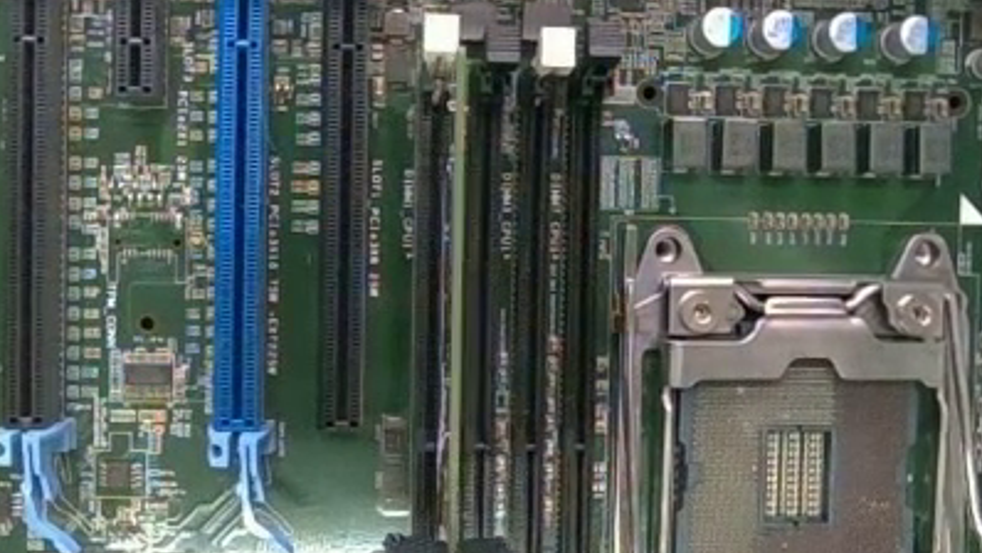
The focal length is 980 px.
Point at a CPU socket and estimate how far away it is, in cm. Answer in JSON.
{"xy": [798, 475], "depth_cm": 20.4}
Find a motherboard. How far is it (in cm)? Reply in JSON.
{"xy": [233, 186], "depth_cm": 19.3}
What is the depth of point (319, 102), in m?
0.199
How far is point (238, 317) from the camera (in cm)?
19.4
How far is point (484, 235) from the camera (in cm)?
20.1
